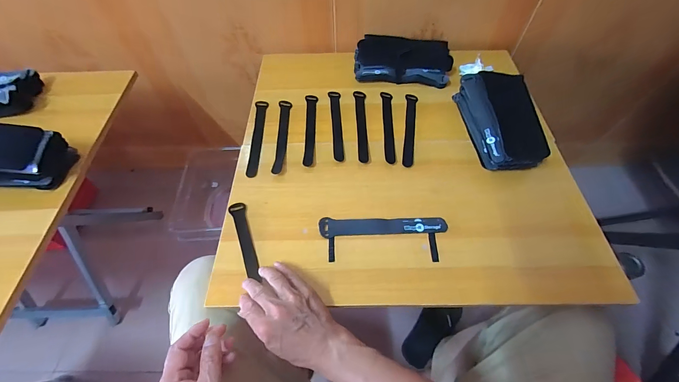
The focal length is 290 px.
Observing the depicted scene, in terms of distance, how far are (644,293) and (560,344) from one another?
73.7 centimetres

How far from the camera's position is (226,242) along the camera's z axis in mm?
457

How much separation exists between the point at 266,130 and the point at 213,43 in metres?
0.32

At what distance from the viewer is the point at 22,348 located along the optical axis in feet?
2.82

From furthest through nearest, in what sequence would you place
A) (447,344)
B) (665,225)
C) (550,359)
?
(665,225) → (447,344) → (550,359)

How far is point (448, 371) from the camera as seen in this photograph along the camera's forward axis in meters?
0.64

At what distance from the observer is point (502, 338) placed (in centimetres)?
46.2

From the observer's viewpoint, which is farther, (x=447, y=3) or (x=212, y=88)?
(x=212, y=88)

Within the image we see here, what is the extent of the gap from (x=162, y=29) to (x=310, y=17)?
1.179ft

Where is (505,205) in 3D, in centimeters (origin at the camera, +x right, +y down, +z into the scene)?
(27.3, 2.4, 48.3)

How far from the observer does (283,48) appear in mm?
735

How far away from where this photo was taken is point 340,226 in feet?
1.55

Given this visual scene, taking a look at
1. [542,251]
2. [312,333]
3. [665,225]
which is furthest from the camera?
[665,225]

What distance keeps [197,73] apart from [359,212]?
650mm

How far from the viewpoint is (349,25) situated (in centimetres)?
68.6

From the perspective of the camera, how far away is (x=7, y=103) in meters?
0.59

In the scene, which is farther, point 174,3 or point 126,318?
point 126,318

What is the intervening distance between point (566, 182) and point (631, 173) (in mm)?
834

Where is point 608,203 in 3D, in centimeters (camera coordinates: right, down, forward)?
(104.7, 5.0, 114.6)

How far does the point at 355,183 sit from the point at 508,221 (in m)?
0.26

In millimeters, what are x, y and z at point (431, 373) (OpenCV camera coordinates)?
(210, 415, 671)

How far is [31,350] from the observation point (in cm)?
87.7

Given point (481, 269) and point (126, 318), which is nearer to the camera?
point (481, 269)
